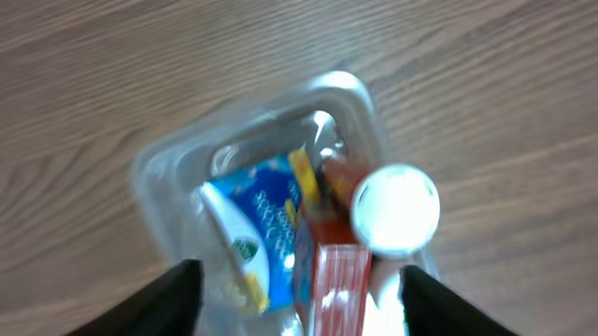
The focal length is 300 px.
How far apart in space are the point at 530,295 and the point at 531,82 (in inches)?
7.29

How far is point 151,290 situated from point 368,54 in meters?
0.225

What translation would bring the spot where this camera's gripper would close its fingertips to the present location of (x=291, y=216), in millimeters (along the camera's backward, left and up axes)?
(-121, 5, 0)

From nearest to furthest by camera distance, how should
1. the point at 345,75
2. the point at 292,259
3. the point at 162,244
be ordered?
the point at 292,259 < the point at 345,75 < the point at 162,244

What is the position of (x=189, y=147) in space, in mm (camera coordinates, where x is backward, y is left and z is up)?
(-253, 92, 18)

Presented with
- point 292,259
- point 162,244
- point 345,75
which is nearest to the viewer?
point 292,259

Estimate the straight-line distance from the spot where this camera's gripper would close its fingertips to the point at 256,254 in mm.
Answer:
131

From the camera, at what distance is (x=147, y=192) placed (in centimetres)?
25.9

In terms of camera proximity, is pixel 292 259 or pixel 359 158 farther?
pixel 359 158

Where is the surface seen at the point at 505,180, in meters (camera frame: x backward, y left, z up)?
(-0.252, -0.172, -0.010)

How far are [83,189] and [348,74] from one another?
245 millimetres

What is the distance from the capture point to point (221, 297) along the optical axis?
272 mm

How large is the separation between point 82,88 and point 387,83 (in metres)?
0.248

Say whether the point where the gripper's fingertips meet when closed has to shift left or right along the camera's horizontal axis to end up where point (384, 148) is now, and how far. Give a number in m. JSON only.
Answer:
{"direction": "right", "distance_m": 0.070}

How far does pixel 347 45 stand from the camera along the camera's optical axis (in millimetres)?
238

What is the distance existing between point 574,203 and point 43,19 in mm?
461

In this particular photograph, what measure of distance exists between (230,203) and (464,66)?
211mm

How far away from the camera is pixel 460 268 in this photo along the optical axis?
26.5 centimetres

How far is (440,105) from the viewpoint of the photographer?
0.244 metres

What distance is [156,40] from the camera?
0.788 ft

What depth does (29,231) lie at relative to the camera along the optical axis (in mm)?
266

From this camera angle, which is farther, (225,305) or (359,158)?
(225,305)

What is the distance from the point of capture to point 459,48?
23.7 centimetres

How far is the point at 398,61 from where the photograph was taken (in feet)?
0.786

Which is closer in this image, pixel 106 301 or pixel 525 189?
pixel 525 189

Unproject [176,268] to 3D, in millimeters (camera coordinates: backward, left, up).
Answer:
(-83, 34, -27)

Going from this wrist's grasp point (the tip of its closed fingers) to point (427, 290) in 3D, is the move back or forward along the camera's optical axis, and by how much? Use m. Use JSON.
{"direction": "back", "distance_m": 0.020}
